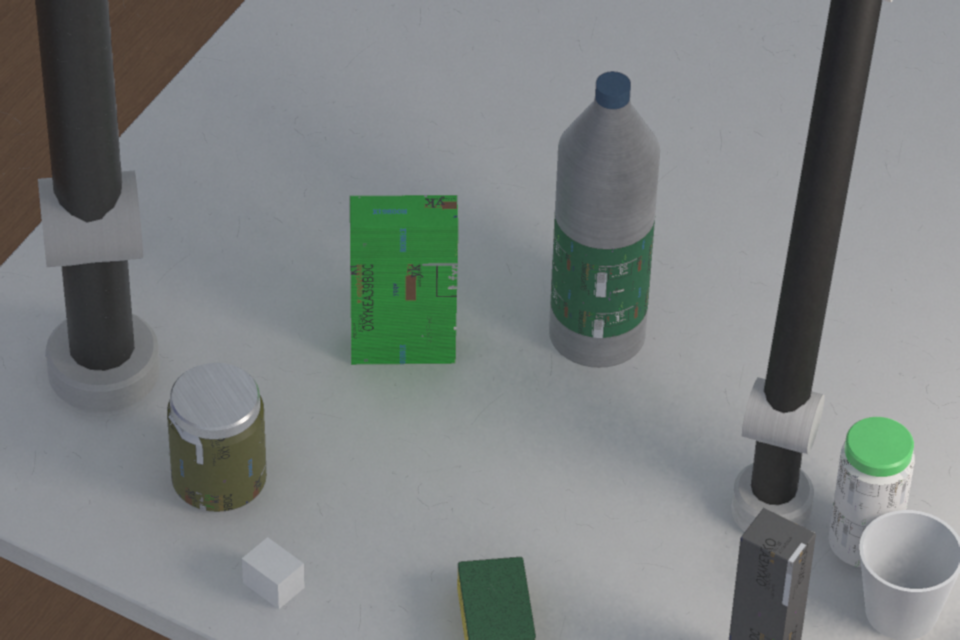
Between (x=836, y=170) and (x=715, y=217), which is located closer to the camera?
(x=836, y=170)

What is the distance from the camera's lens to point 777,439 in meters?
3.022

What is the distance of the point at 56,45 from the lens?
2909 mm

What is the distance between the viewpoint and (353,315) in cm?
319.2

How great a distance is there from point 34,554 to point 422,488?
339 millimetres

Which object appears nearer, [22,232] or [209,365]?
[209,365]

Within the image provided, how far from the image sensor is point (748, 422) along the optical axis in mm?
3022

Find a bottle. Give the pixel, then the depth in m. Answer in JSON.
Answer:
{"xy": [603, 229], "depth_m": 3.112}

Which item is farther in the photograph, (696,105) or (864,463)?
(696,105)

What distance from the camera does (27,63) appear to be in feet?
15.685

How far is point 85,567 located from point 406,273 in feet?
1.237

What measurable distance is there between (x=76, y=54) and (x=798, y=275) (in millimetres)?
610

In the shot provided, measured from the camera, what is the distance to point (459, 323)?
3277 millimetres

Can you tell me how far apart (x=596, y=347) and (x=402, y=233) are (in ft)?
0.738

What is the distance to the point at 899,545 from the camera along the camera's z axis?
3054 mm

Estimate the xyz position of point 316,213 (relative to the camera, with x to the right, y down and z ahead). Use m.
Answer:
(-0.152, -0.099, 3.367)

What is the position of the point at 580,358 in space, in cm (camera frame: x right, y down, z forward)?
(9.0, 3.4, 324.0)

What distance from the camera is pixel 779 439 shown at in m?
3.022

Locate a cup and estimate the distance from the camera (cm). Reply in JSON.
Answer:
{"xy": [907, 571], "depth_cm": 307.2}
